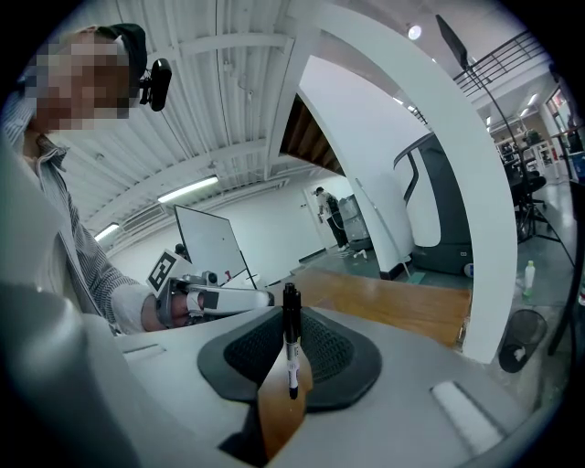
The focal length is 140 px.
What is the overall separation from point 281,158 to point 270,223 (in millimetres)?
1668

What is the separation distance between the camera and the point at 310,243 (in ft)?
12.72

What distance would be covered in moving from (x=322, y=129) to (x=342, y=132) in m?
0.21

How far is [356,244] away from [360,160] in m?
1.71

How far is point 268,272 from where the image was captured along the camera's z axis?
349.4 cm

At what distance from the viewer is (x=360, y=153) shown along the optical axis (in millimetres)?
1165

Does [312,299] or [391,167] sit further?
[391,167]

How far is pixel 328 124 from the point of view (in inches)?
44.61

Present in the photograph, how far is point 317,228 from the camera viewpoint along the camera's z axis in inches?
155.90

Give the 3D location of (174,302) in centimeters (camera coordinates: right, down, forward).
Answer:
(-14.8, 8.1, 13.2)

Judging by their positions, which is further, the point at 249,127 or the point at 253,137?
the point at 253,137

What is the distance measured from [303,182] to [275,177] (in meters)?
1.07

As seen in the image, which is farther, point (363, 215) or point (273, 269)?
point (273, 269)

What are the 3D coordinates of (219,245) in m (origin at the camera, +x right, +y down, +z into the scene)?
(-0.934, 0.105, 1.657)

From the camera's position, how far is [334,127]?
3.750ft

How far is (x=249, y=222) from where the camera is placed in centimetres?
351.7

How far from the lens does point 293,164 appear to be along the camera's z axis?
10.684 ft
